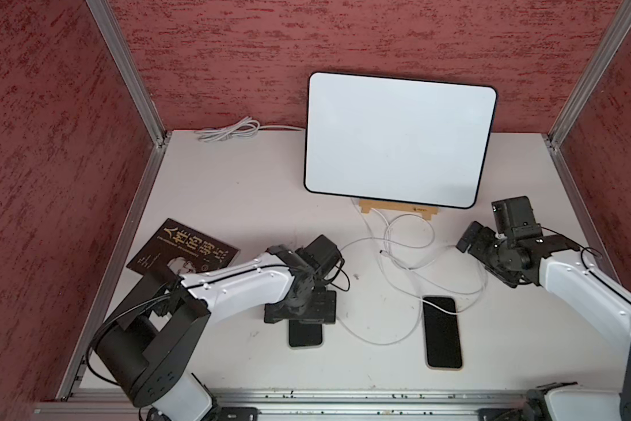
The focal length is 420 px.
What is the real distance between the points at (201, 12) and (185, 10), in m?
0.037
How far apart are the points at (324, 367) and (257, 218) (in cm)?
38.6
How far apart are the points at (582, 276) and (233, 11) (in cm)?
87.2
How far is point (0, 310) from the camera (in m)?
0.683
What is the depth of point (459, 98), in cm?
91.2
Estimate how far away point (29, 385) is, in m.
0.754
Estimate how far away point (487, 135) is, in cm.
93.7
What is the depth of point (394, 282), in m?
0.947
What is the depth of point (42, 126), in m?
0.782
